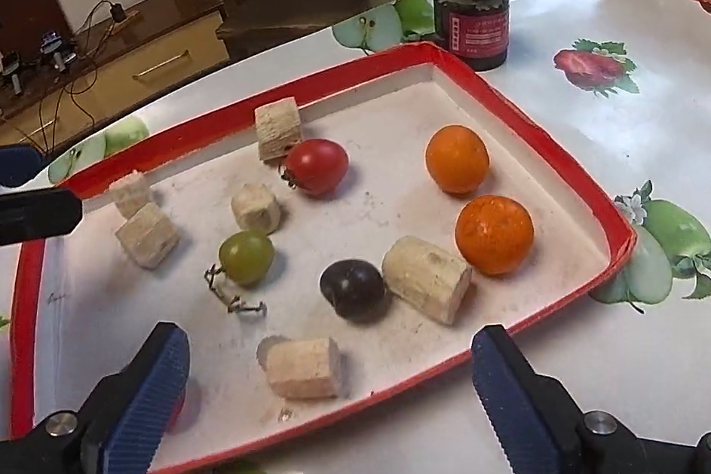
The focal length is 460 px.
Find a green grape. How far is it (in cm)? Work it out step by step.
Location: (246, 255)
Endpoints: (227, 275), (266, 236)
Apparent size = sqrt((266 - 227)^2 + (275 - 236)^2) = 55 px
Real size ≈ 2.7 cm
Distance = focal length * real size / apparent size = 460 * 2.7 / 55 = 22.6 cm
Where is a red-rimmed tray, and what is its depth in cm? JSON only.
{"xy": [380, 105], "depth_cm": 31.0}
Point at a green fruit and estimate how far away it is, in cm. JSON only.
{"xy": [677, 230], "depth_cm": 20.2}
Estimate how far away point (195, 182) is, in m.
0.29
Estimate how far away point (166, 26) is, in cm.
159.5
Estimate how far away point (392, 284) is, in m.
0.20
